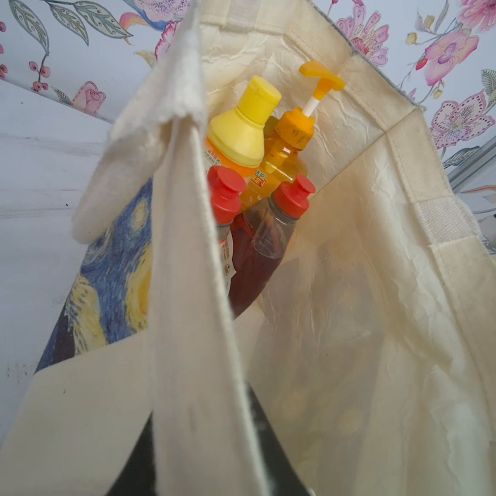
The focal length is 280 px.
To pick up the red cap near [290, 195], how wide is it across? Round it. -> It's about 3 centimetres across.
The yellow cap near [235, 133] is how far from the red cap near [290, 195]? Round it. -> I get 6 centimetres.
